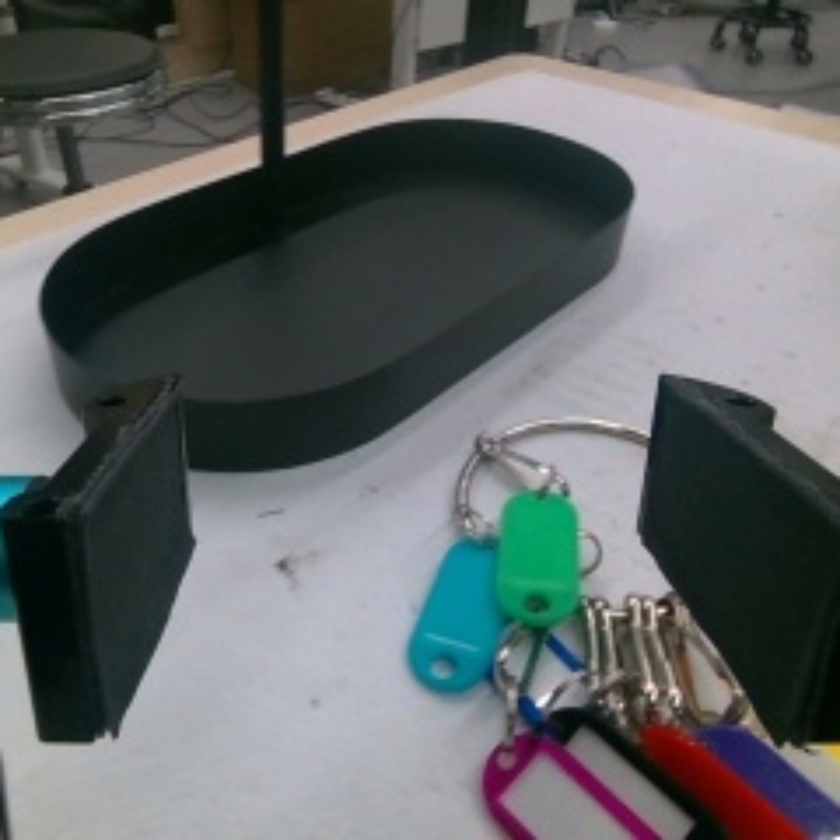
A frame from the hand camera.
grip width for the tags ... 22 millimetres
